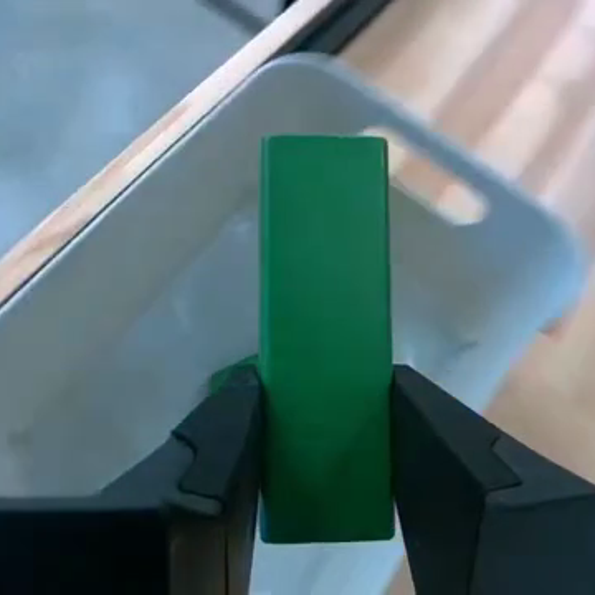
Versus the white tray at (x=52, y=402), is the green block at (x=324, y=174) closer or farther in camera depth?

closer

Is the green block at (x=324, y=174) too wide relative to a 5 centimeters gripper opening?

No

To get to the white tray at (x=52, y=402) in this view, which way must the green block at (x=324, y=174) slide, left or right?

left

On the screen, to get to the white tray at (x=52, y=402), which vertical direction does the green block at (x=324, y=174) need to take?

down

